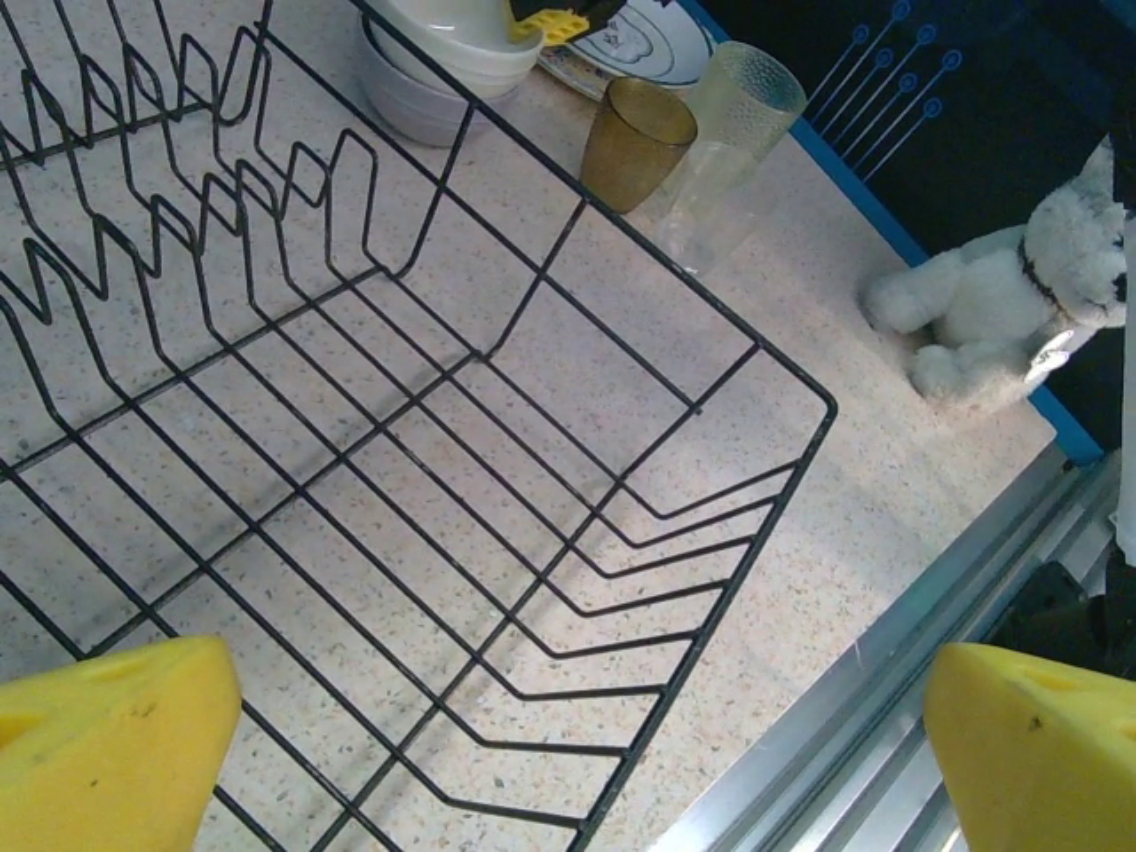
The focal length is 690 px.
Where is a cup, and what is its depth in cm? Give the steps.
Location: (645, 128)
Edges: (596, 118), (671, 171)
Size in pixels = √((671 − 596)² + (171 − 118)²) = 92 px
Actual size ≈ 6.5 cm
Distance = focal length × actual size / size in pixels = 690 × 6.5 / 92 = 48.8 cm
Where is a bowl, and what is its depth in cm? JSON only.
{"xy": [474, 61], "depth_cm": 41.7}
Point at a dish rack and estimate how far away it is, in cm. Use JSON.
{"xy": [368, 409], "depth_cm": 37.3}
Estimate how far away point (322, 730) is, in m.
0.29
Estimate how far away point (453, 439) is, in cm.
38.2
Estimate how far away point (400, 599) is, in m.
0.33
